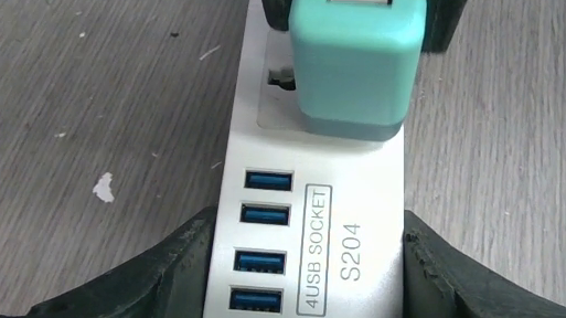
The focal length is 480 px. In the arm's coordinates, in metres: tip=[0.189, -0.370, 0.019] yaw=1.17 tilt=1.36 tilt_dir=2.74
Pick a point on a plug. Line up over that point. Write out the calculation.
Plug: pixel (358, 30)
Going straight down, the gripper lands at: (304, 222)
Gap right in the image ~ 0.009 m
Gap up in the image ~ 0.008 m
Image right, in the arm's axes = (cos(yaw), sin(yaw)) = (cos(1.17), sin(1.17)) = (0.390, 0.921)
Image up, in the arm's axes = (-sin(yaw), cos(yaw)) = (-0.921, 0.390)
Move = gap right * image right + gap up * image up = 0.009 * (0.390, 0.921) + 0.008 * (-0.921, 0.390) = (-0.004, 0.011) m
Goal = tip + move = (0.189, -0.370) + (-0.004, 0.011) = (0.185, -0.359) m
Distance to move = sqrt((-0.004)**2 + 0.011**2) = 0.012 m
Lined up before the move (within 0.02 m)? 0.012 < 0.02, so yes
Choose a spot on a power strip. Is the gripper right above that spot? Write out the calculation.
Power strip: pixel (346, 278)
Going straight down, the gripper lands at: (304, 222)
Gap right in the image ~ 0.011 m
Gap up in the image ~ -0.025 m
Image right, in the arm's axes = (cos(yaw), sin(yaw)) = (cos(1.17), sin(1.17)) = (0.390, 0.921)
Image up, in the arm's axes = (-sin(yaw), cos(yaw)) = (-0.921, 0.390)
Move = gap right * image right + gap up * image up = 0.011 * (0.390, 0.921) + (-0.025) * (-0.921, 0.390) = (0.027, 0.000) m
Goal = tip + move = (0.189, -0.370) + (0.027, 0.000) = (0.216, -0.370) m
Distance to move = sqrt(0.027**2 + 0.000**2) = 0.027 m
Lined up (within 0.02 m)? 0.027 >= 0.02, so no
